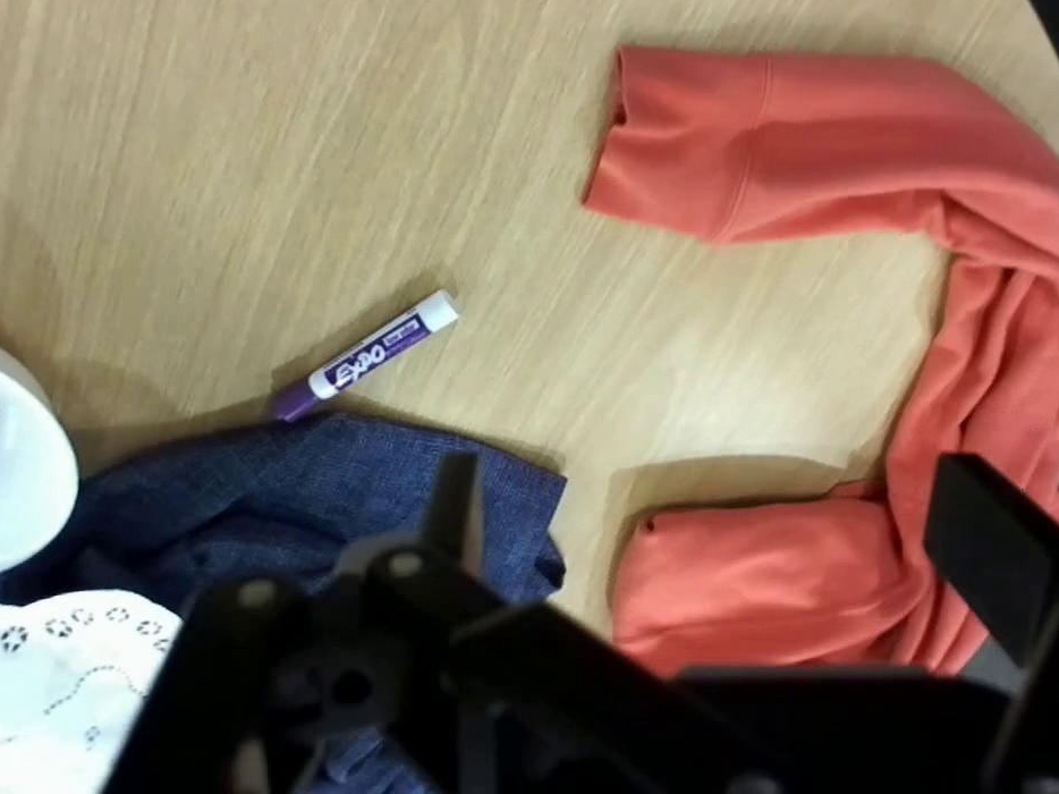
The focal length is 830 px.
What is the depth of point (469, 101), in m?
0.407
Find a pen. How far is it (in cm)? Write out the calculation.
Position in the image: (364, 357)
Edge pixels: (274, 413), (451, 303)
Size in the image = sqrt((451 - 274)**2 + (413 - 303)**2) = 208 px
Real size ~ 11.5 cm
Depth = focal length * real size / size in the image = 830 * 11.5 / 208 = 45.9 cm
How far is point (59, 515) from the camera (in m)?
0.416
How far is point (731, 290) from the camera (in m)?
0.496
